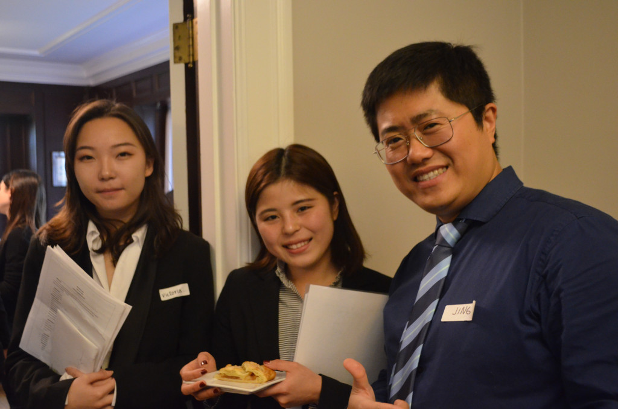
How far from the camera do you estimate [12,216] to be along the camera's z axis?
4273 millimetres

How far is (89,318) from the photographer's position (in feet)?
5.05

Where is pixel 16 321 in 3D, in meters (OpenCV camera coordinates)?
(-0.96, 0.38, 1.79)

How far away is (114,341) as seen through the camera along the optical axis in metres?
1.67

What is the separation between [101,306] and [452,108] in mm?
1062

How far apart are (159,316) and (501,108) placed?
175 cm

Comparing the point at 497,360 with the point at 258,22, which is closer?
the point at 497,360

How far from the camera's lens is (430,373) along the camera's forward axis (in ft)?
3.78

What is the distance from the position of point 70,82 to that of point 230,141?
21.0ft

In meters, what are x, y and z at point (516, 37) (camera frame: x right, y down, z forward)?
(0.96, -0.78, 2.53)

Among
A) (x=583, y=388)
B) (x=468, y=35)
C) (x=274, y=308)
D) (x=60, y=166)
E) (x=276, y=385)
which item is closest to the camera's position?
(x=583, y=388)

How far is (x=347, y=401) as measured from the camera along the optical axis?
1453 millimetres

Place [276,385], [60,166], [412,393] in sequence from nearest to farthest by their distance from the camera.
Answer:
[412,393], [276,385], [60,166]

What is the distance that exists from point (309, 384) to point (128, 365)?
58 cm

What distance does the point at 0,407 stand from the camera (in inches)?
164

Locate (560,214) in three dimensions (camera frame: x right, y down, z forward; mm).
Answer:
(484, 19, 1051)

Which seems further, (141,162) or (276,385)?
(141,162)

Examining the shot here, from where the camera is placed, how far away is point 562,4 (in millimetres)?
2373

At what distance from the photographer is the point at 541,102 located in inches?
97.5

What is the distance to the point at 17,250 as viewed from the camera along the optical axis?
3854 millimetres

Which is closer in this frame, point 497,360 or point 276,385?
point 497,360

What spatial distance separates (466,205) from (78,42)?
240 inches

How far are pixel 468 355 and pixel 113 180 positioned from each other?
1.19m
